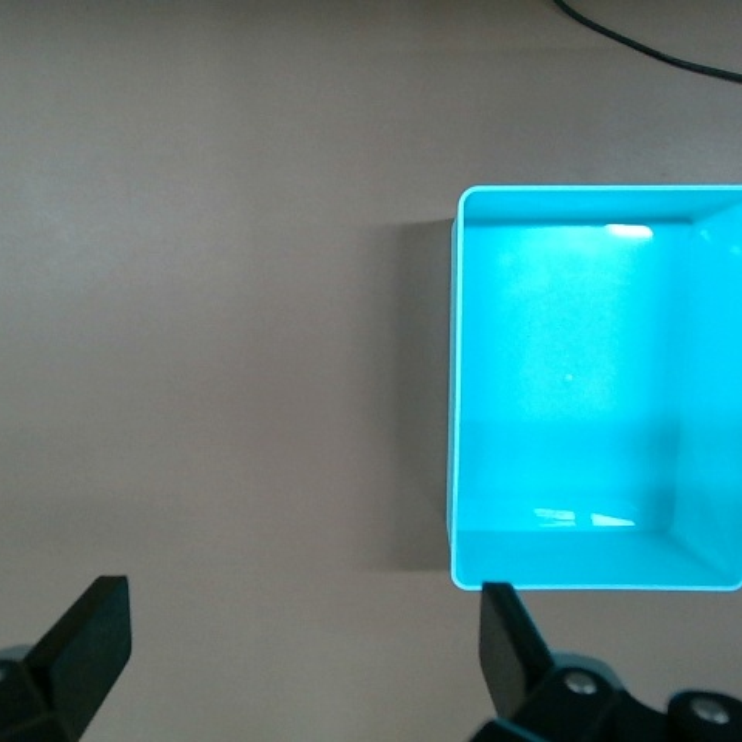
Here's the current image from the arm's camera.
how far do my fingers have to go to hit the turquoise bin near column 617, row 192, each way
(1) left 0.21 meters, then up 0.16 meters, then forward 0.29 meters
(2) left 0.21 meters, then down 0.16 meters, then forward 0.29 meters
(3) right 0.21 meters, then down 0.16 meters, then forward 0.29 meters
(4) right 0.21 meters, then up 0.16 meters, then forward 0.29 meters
4
